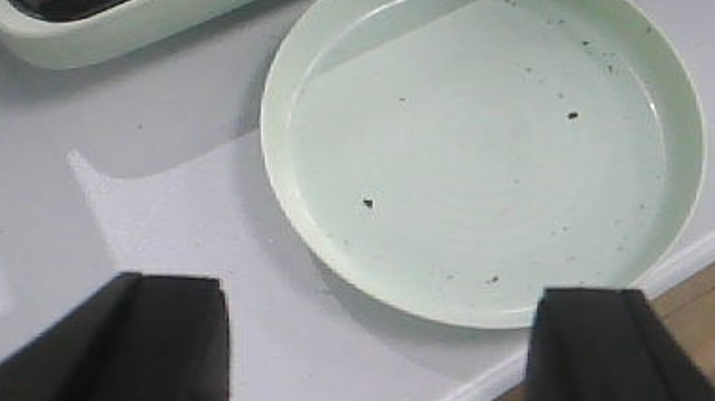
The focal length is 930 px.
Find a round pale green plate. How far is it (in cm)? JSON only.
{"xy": [483, 125], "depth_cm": 40.4}
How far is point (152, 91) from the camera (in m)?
0.42
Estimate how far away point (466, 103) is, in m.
0.41
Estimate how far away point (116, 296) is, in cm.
10.7
